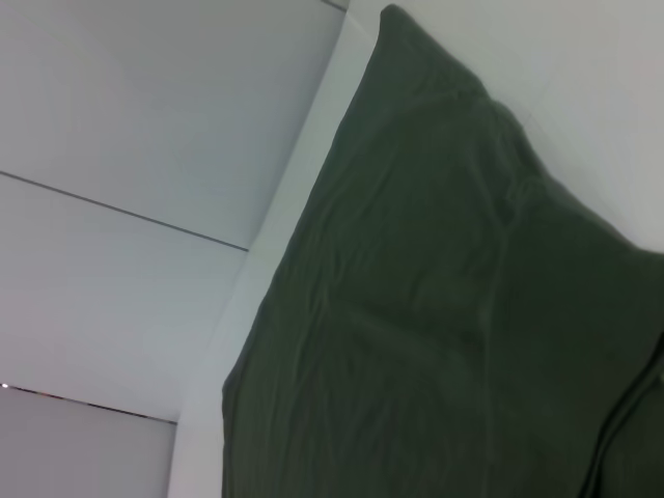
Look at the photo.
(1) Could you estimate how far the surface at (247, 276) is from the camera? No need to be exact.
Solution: About 97 centimetres.
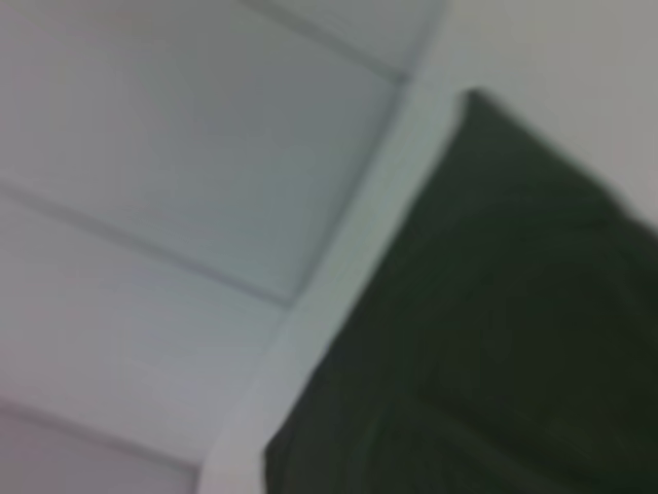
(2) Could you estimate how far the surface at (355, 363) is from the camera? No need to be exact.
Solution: About 64 centimetres.
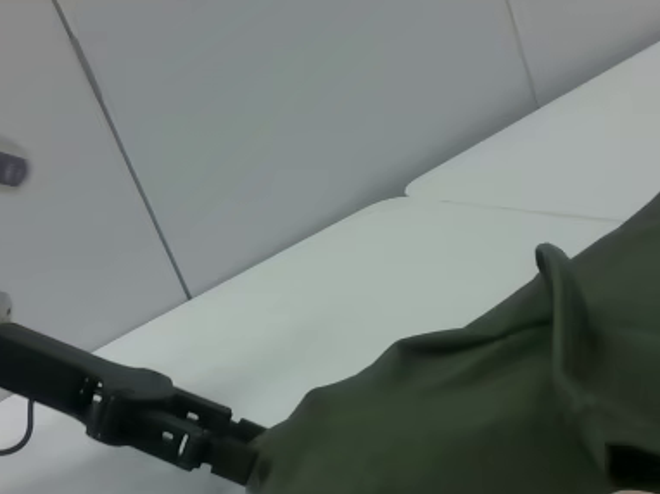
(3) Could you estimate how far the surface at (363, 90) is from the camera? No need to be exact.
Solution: About 94 centimetres.
